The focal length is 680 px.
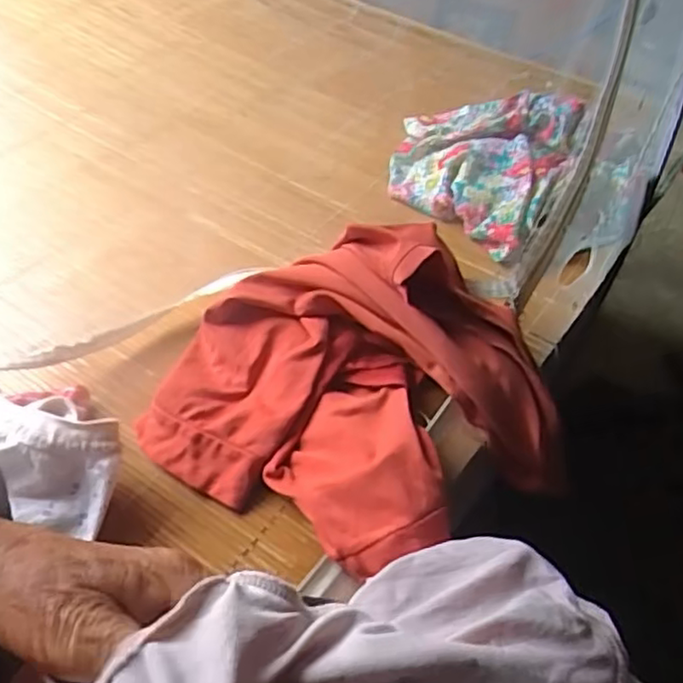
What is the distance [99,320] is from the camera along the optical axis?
2.017ft

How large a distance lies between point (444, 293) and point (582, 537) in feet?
2.022

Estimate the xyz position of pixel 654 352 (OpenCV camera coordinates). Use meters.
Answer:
(0.568, 0.021, 1.234)

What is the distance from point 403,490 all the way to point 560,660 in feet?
0.606

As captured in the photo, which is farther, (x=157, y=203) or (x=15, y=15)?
(x=15, y=15)

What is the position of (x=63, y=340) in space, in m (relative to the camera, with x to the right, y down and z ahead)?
(-0.239, -0.001, 0.585)

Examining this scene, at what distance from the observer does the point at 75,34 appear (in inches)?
37.54

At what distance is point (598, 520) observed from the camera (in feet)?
3.296

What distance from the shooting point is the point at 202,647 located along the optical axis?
0.799ft

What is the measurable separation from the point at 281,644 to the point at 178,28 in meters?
0.941

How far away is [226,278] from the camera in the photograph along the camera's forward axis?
625 mm

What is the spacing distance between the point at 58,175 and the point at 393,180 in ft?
1.240

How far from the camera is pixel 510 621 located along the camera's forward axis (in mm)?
322

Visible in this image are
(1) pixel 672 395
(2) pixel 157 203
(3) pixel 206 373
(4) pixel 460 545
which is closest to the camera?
(4) pixel 460 545

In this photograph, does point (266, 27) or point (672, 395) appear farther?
point (672, 395)

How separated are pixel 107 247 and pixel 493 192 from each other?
1.336ft

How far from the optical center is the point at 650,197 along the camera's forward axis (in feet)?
2.579

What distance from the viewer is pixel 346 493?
0.474m

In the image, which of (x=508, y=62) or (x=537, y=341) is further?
(x=508, y=62)

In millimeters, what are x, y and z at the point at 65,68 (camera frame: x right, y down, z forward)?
(-370, -365, 910)

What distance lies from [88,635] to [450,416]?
365mm

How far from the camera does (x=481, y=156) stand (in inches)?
29.47

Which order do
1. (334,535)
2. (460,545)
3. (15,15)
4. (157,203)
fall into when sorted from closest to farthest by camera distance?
(460,545), (334,535), (157,203), (15,15)
